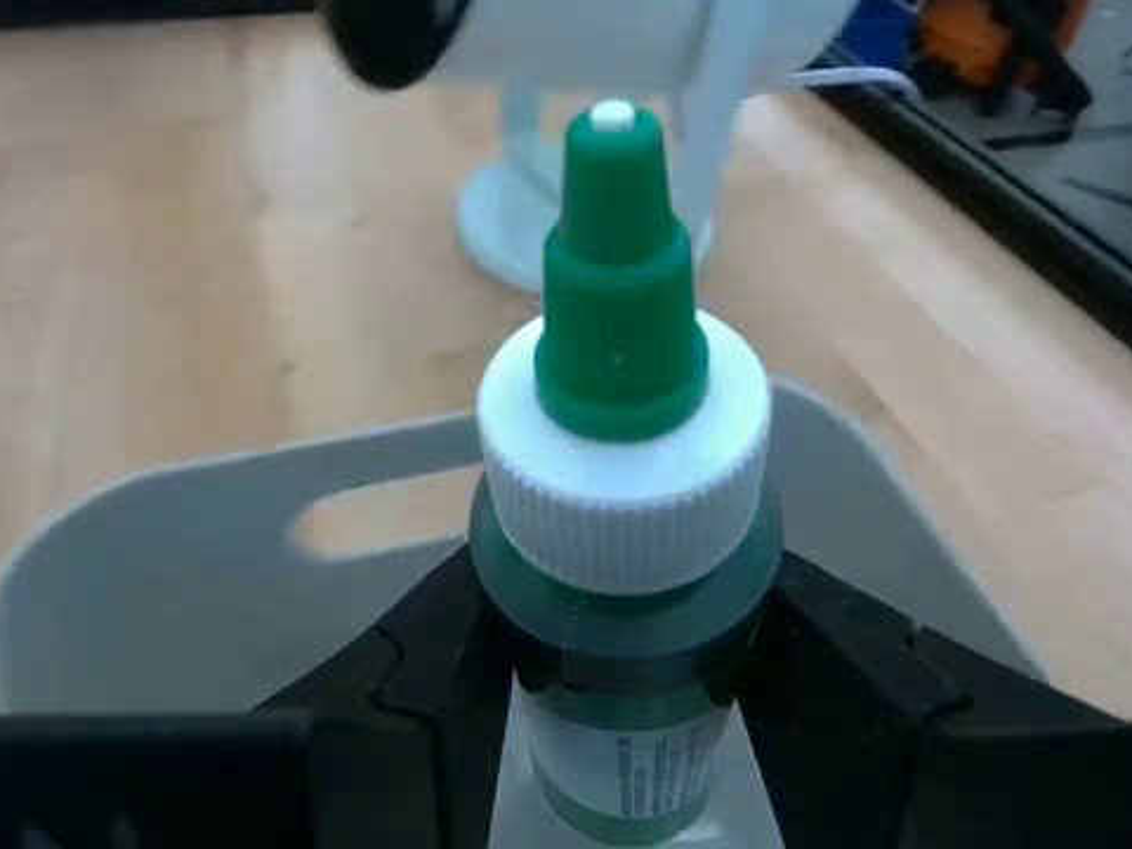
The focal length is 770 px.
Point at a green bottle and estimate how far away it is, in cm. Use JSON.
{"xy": [626, 510], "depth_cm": 6.8}
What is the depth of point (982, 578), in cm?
21.5
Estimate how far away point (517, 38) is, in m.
0.186
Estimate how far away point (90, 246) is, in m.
0.288
